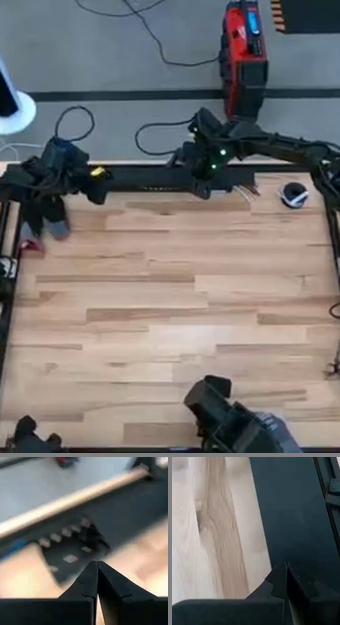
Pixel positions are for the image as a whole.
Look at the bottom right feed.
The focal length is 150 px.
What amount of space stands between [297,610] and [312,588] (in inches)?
0.69

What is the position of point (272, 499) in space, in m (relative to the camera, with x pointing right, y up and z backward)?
(0.018, 0.044, -0.160)

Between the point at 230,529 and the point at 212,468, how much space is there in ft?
0.252

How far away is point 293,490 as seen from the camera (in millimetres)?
154

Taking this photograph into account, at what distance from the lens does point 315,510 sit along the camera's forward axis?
0.479 ft

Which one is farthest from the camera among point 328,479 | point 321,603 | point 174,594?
point 174,594

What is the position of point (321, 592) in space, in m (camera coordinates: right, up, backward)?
(0.027, -0.021, -0.059)

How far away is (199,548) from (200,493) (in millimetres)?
63

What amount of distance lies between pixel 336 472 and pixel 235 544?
0.130m

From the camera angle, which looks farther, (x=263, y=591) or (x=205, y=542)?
(x=205, y=542)

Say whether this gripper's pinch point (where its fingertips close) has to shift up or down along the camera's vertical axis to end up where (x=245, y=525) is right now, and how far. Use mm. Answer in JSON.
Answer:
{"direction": "up", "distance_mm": 36}

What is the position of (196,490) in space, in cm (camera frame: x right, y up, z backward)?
(-6.7, 5.9, -18.2)

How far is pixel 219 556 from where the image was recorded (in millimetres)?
168

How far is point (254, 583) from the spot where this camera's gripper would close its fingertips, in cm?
6.2

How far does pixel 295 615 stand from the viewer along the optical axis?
0.078m

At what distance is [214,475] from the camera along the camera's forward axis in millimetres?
181

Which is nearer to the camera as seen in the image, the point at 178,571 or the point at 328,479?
the point at 328,479

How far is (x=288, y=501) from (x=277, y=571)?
9.4 cm

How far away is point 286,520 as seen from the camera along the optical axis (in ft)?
0.499

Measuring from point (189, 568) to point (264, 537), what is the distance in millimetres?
87

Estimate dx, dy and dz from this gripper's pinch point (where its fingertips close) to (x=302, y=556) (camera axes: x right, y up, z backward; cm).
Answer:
(2.2, 0.4, -3.5)

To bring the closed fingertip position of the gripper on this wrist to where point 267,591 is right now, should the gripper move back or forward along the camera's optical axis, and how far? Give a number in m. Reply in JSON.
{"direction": "back", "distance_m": 0.045}

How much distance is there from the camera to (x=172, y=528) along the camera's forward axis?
0.181 meters

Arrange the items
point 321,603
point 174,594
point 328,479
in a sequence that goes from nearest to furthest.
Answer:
1. point 321,603
2. point 328,479
3. point 174,594

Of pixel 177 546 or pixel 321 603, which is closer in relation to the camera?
pixel 321 603

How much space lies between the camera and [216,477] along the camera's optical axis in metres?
0.181

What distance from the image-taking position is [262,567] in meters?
0.159
